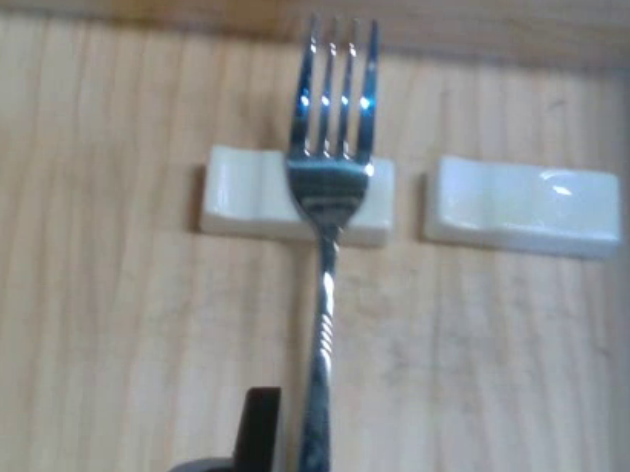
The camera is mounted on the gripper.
The camera sees the silver fork at (325,201) at a depth of 35.7 centimetres.
The z-distance from the camera to pixel (121,244) is 36.5 centimetres.
From the lens, pixel (390,422) is about 34.7 centimetres away.
Relative to the camera, pixel (514,273) sits at a depth of 37.7 centimetres.
Relative to the camera, pixel (368,17) sits at a depth of 39.3 centimetres.
Looking through the camera, pixel (78,195) is about 37.2 centimetres away.
